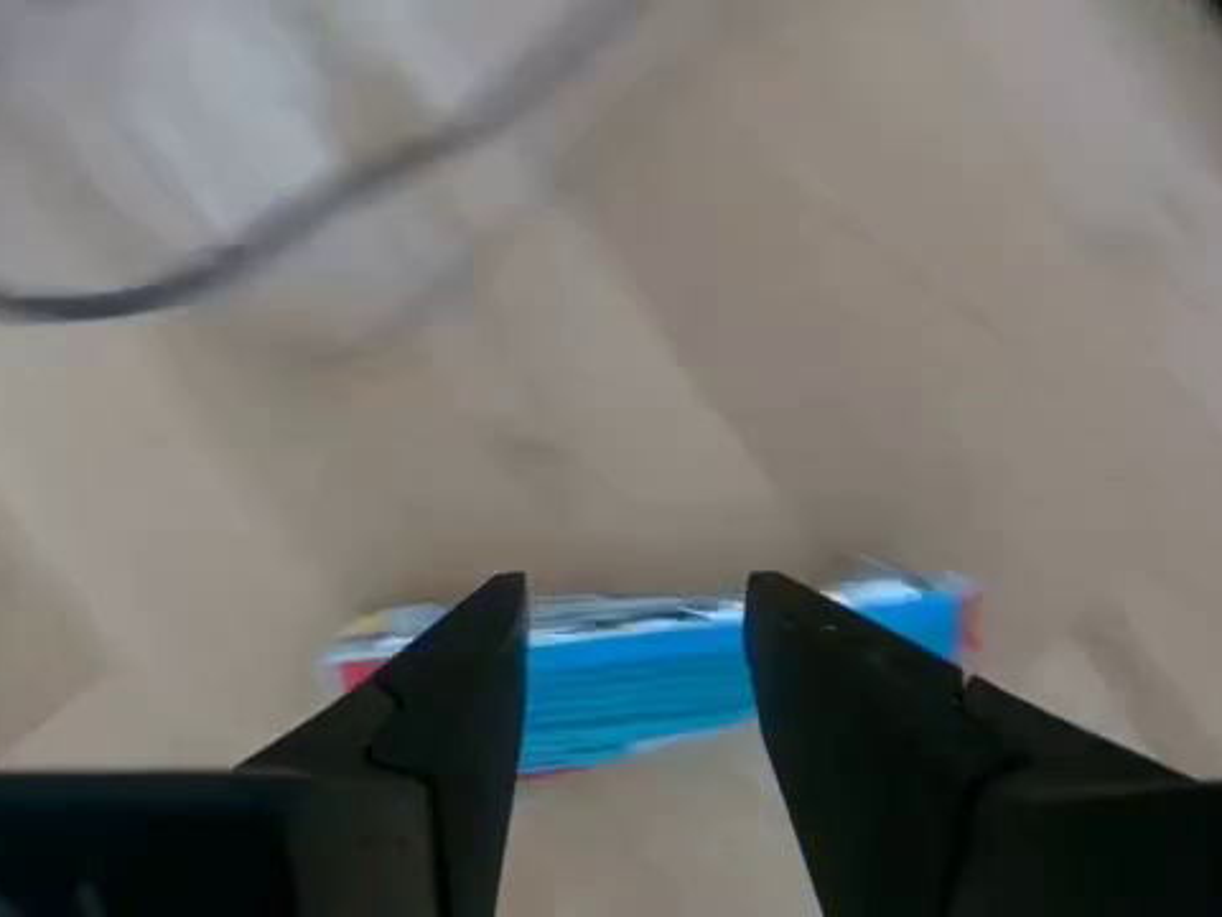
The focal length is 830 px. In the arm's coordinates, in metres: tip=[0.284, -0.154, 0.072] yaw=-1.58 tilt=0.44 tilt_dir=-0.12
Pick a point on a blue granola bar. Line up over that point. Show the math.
Blue granola bar: pixel (660, 668)
Spot straight below the gripper: (589, 574)
Error right in the picture ~ 0.012 m
Error up in the picture ~ -0.018 m
Picture right, in the arm's axes = (cos(yaw), sin(yaw)) = (cos(-1.58), sin(-1.58)) = (-0.009, -1.000)
Picture up, in the arm's axes = (-sin(yaw), cos(yaw)) = (1.000, -0.009)
Move = error right * picture right + error up * picture up = 0.012 * (-0.009, -1.000) + (-0.018) * (1.000, -0.009) = (-0.018, -0.012) m
Target = tip + move = (0.284, -0.154) + (-0.018, -0.012) = (0.266, -0.166) m
Distance to move = sqrt((-0.018)**2 + (-0.012)**2) = 0.022 m
Already lined up (within 0.02 m)? 0.022 >= 0.02, so no
